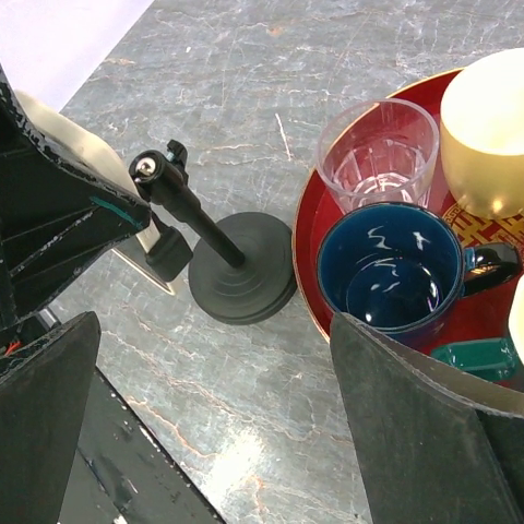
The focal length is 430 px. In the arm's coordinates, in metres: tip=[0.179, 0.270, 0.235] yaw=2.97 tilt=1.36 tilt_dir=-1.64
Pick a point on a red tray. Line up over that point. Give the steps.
Red tray: pixel (479, 316)
Going straight down, the gripper lands at: (334, 408)
Error right in the picture ≈ 0.113 m
Error up in the picture ≈ 0.055 m
Picture right, in the arm's axes = (cos(yaw), sin(yaw)) = (cos(2.97), sin(2.97)) = (-0.985, 0.171)
Picture up, in the arm's axes = (-sin(yaw), cos(yaw)) = (-0.171, -0.985)
Move = error right · picture right + error up · picture up = 0.113 · (-0.985, 0.171) + 0.055 · (-0.171, -0.985) = (-0.121, -0.035) m
New position = tip + move = (0.179, 0.270) + (-0.121, -0.035) = (0.058, 0.235) m
Distance to move = √((-0.121)² + (-0.035)²) = 0.126 m
Already lined up (within 0.02 m)? 0.126 ≥ 0.02, so no
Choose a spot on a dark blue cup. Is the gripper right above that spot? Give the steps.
Dark blue cup: pixel (394, 266)
Going straight down, the gripper lands at: (334, 408)
Error right in the picture ≈ 0.063 m
Error up in the picture ≈ 0.098 m
Picture right, in the arm's axes = (cos(yaw), sin(yaw)) = (cos(2.97), sin(2.97)) = (-0.985, 0.171)
Picture up, in the arm's axes = (-sin(yaw), cos(yaw)) = (-0.171, -0.985)
Move = error right · picture right + error up · picture up = 0.063 · (-0.985, 0.171) + 0.098 · (-0.171, -0.985) = (-0.079, -0.086) m
New position = tip + move = (0.179, 0.270) + (-0.079, -0.086) = (0.100, 0.184) m
Distance to move = √((-0.079)² + (-0.086)²) = 0.117 m
Lined up (within 0.02 m)? 0.117 ≥ 0.02, so no
